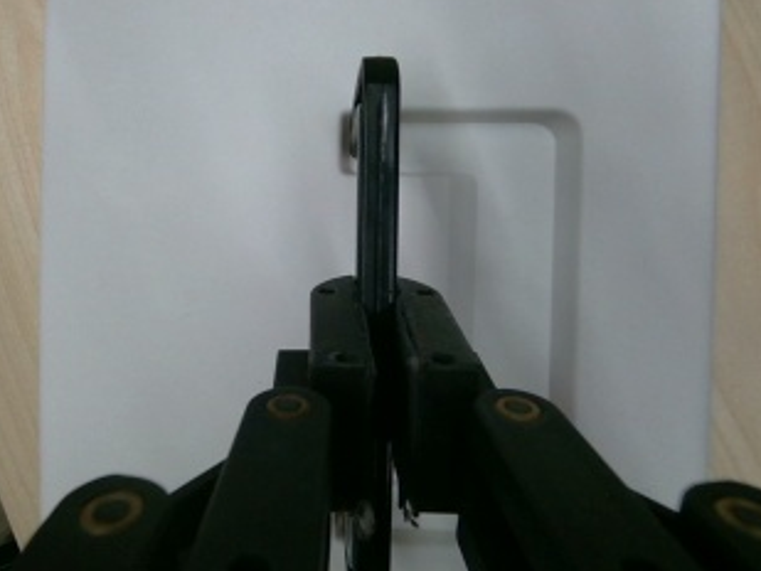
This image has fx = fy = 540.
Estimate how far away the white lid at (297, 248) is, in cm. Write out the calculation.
Real size ≈ 20.6 cm
Endpoints: (43, 248), (710, 248)
Apparent size = 710 - 43 = 667 px
Distance = focal length * real size / apparent size = 540 * 20.6 / 667 = 16.7 cm
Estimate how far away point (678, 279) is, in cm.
15.8
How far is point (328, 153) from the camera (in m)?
0.166
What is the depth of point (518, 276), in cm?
16.2
